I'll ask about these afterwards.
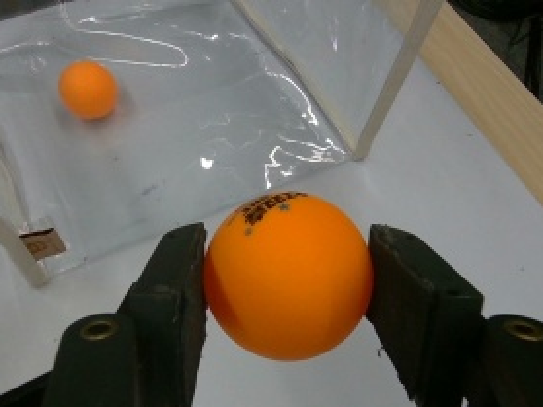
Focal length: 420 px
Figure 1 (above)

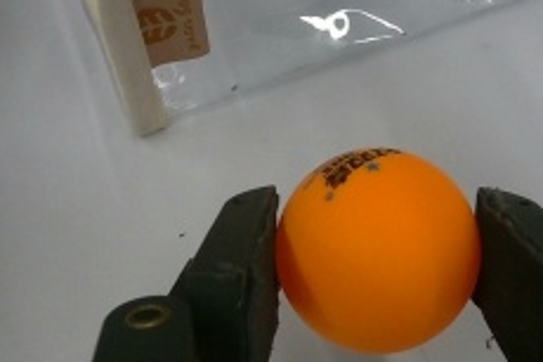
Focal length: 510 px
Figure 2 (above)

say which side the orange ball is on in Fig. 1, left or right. Left.
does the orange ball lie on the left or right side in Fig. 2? Right.
